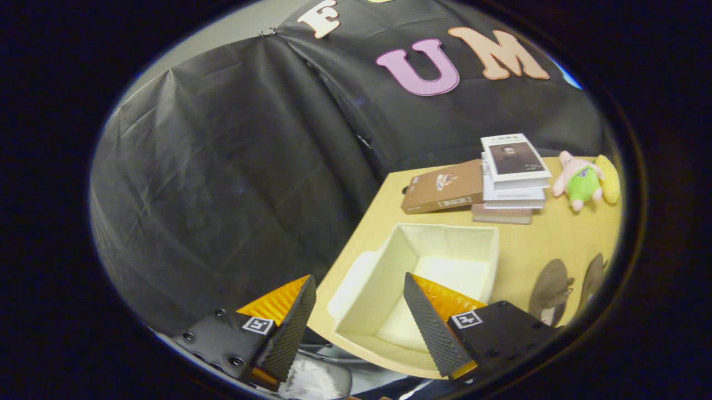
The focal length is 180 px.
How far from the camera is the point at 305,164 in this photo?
0.728 m

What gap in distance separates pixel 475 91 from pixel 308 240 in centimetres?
103.5

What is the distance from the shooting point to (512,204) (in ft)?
1.135

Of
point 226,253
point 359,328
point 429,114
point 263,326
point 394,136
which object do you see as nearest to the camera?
point 263,326

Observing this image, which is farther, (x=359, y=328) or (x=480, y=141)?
(x=480, y=141)

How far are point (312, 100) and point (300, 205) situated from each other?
1.880 feet

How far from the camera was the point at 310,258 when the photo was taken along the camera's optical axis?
2.468ft

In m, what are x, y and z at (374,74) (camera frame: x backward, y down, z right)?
(-0.636, -0.714, 0.061)

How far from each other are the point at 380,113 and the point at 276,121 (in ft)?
1.611

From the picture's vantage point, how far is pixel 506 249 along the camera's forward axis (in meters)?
0.325

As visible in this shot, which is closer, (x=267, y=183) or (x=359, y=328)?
(x=359, y=328)

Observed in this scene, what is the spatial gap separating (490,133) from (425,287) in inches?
33.65

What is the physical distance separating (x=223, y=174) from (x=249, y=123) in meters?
0.244

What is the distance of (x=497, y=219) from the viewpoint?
1.276ft

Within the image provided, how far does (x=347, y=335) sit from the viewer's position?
0.242 metres

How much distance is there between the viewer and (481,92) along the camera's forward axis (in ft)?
1.556

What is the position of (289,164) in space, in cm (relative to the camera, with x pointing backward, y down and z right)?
(-67.6, -19.6, -28.7)

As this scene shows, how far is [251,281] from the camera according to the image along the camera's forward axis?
543 mm

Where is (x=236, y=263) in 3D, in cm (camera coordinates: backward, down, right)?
(-51.4, 23.0, -44.5)

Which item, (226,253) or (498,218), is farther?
(226,253)

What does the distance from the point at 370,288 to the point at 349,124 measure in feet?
2.884

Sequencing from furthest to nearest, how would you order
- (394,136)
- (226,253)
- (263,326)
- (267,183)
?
(394,136), (267,183), (226,253), (263,326)

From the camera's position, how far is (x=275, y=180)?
635mm
